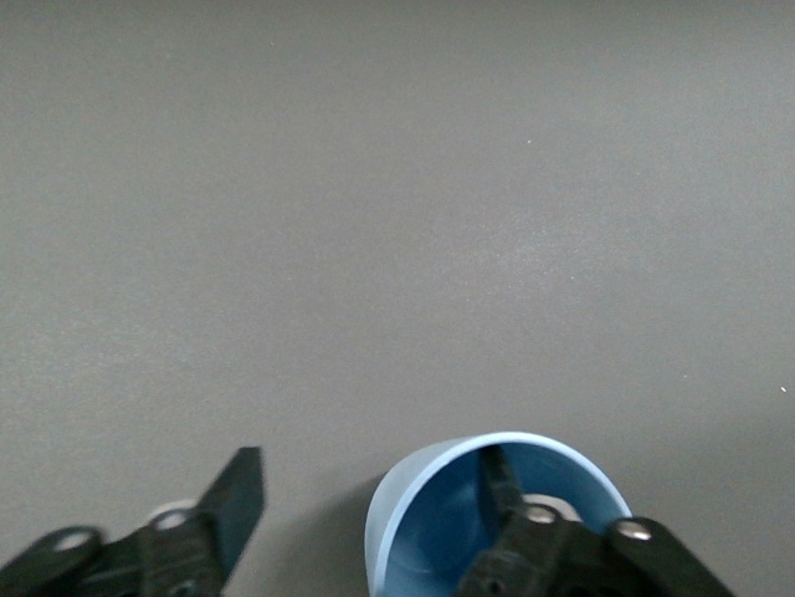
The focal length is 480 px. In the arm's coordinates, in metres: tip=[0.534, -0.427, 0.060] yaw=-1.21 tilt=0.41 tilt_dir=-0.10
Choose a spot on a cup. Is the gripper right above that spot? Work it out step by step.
Cup: at (429, 524)
Where the gripper would land: (353, 474)
Offset right in the image ~ 0.034 m
Offset up in the image ~ -0.023 m
Image right, in the arm's axes = (cos(yaw), sin(yaw)) = (cos(-1.21), sin(-1.21)) = (0.353, -0.936)
Image up, in the arm's axes = (-sin(yaw), cos(yaw)) = (0.936, 0.353)
Move = offset right * image right + offset up * image up = 0.034 * (0.353, -0.936) + (-0.023) * (0.936, 0.353) = (-0.010, -0.040) m
Target = tip + move = (0.534, -0.427) + (-0.010, -0.040) = (0.524, -0.467) m
Length of the move = sqrt((-0.010)**2 + (-0.040)**2) = 0.041 m
Lined up (within 0.02 m)? 0.041 >= 0.02, so no
